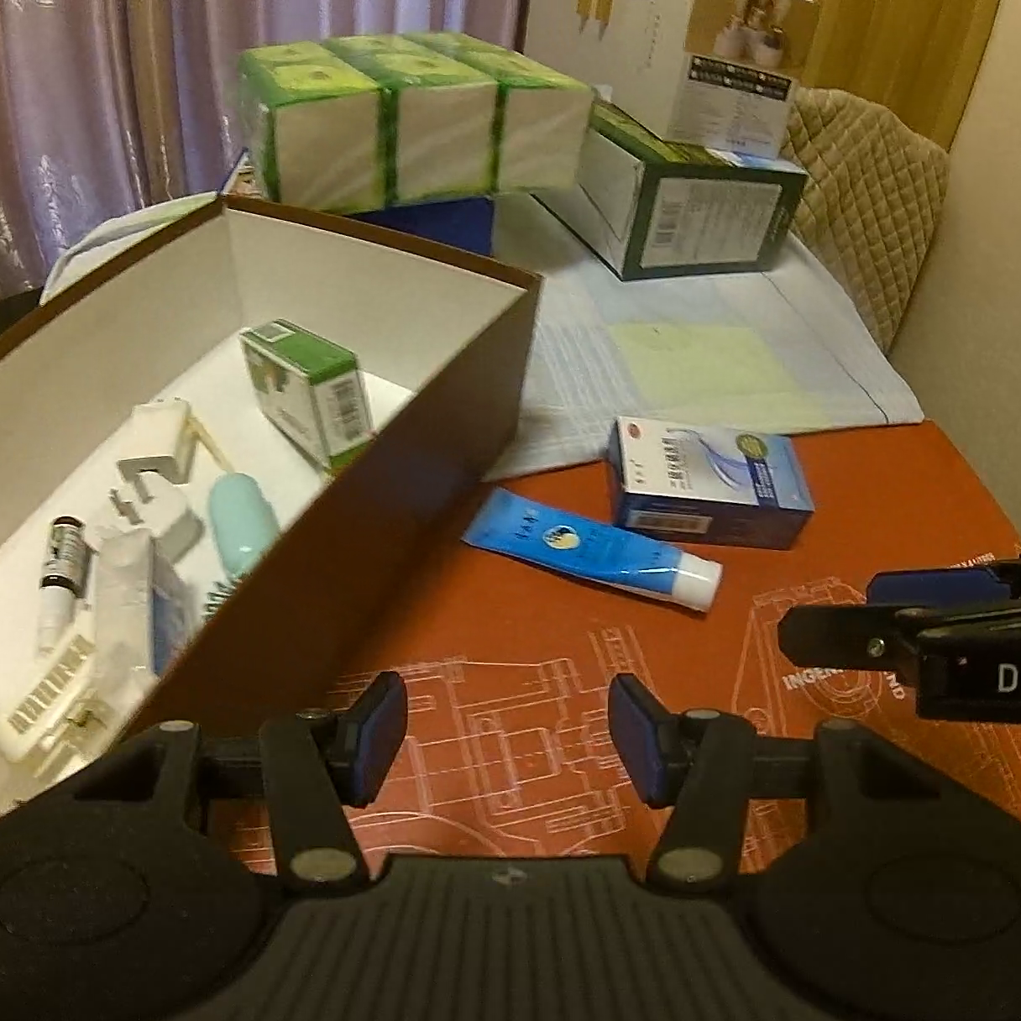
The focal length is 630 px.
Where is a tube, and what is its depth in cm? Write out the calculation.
Position in the image: (521, 528)
Edge pixels: (478, 514), (717, 587)
Apparent size = sqrt((717 - 478)**2 + (587 - 514)**2) = 250 px
Real size ~ 13.9 cm
Distance = focal length * real size / apparent size = 630 * 13.9 / 250 = 35.0 cm
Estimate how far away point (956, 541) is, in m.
0.39
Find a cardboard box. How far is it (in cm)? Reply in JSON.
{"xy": [651, 206], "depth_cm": 47.8}
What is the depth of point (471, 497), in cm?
36.9
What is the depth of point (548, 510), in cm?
36.3
